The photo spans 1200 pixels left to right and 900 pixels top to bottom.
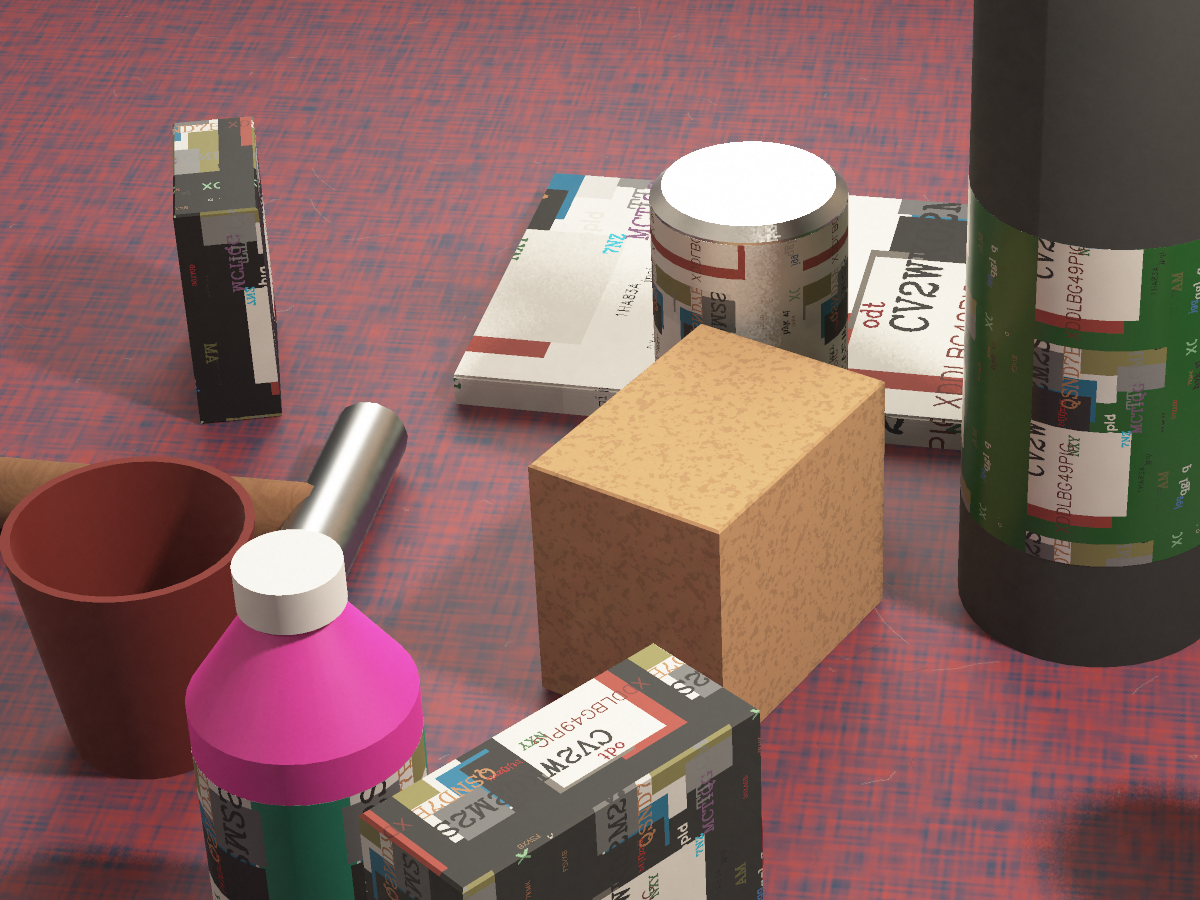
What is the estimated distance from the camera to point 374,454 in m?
1.078

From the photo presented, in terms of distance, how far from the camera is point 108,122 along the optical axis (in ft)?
4.415

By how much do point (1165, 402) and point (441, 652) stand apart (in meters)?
0.250

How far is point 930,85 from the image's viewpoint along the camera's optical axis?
1.343m

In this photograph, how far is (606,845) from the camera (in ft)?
2.261

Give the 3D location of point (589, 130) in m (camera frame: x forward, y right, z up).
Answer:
(1.321, -0.004, 0.136)

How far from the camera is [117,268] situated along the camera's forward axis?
1239 mm

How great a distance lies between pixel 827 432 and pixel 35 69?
56.4 cm

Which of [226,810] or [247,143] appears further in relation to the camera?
[247,143]

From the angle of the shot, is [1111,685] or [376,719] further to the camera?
[1111,685]

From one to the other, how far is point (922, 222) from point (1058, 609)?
0.270m

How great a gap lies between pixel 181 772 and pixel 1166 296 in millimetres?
338

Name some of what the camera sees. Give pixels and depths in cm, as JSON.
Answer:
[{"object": "bottle", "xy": [298, 726], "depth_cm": 81.9}, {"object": "box", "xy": [226, 269], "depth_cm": 110.6}]

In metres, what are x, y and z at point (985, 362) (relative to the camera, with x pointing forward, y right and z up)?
(0.963, 0.120, 0.027)

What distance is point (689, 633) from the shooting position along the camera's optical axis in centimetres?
94.7

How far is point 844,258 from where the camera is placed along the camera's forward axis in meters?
1.027

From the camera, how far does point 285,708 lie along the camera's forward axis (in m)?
0.819
